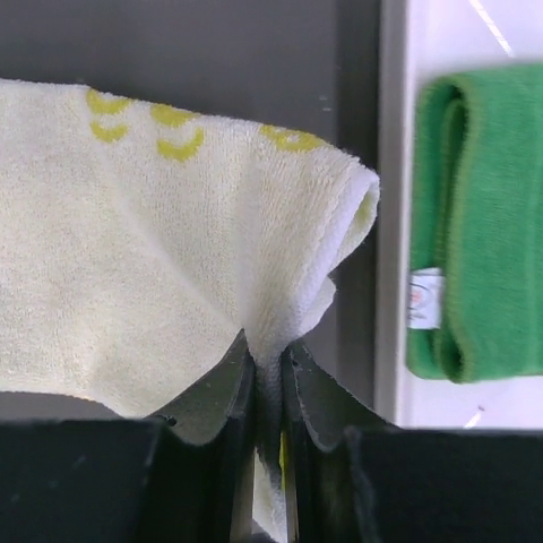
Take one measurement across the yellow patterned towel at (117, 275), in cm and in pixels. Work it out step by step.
Actual size ≈ 12.1 cm
Edges: (90, 398), (155, 106)
Size in pixels = √((155 − 90)² + (398 − 106)²) = 299 px
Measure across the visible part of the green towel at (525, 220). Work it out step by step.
Actual size ≈ 14.7 cm
Edges: (525, 65), (525, 375)
Size in pixels = 375 − 65 = 310 px
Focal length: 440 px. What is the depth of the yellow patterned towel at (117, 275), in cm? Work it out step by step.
Distance = focal length × actual size / size in pixels = 440 × 12.1 / 299 = 17.8 cm
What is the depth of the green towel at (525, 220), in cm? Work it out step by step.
Distance = focal length × actual size / size in pixels = 440 × 14.7 / 310 = 20.9 cm
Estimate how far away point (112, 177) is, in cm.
16.4
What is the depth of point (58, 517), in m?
0.03
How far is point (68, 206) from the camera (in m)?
0.17
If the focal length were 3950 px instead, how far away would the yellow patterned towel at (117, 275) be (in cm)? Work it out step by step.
Distance = focal length × actual size / size in pixels = 3950 × 12.1 / 299 = 159.8 cm
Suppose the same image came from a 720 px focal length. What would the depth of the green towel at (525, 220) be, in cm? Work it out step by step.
Distance = focal length × actual size / size in pixels = 720 × 14.7 / 310 = 34.1 cm
